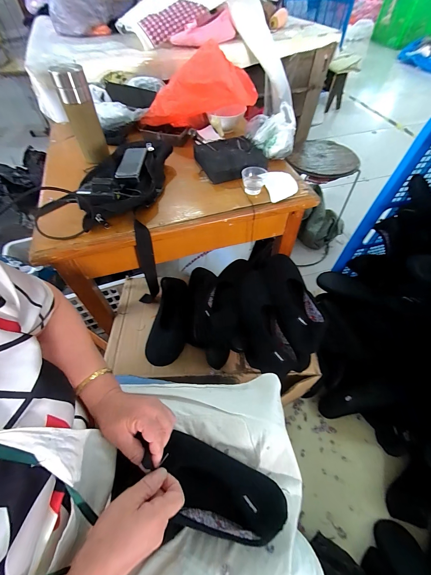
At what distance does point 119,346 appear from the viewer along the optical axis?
0.69 metres

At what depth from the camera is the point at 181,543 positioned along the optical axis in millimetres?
347

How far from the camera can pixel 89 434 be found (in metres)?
0.35

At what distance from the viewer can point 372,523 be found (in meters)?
0.68

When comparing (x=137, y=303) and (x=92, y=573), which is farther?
(x=137, y=303)

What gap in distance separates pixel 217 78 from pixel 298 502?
0.92 m

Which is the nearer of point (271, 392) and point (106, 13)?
point (271, 392)

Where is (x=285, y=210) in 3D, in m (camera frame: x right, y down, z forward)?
(0.162, -0.179, 0.584)

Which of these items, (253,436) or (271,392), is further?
(271,392)

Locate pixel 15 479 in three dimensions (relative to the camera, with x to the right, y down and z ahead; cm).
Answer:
(-17.6, 16.9, 22.2)

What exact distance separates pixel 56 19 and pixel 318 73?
1001mm

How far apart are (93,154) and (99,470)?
71.5 cm

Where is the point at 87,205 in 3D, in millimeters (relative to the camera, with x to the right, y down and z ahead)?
(-245, -156, 482)

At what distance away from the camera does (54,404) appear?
0.885 ft

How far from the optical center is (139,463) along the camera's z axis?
1.134 feet

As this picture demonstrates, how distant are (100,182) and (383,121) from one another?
245.9 cm

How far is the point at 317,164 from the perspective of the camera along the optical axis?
0.93 metres

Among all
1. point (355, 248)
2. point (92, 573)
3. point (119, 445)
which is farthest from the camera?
point (355, 248)

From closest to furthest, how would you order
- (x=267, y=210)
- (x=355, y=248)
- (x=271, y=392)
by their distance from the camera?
(x=271, y=392) < (x=267, y=210) < (x=355, y=248)

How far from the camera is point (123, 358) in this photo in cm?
65.9

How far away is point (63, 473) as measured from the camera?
26.2cm

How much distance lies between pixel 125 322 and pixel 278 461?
0.51 meters

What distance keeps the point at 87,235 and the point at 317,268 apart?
3.269 feet
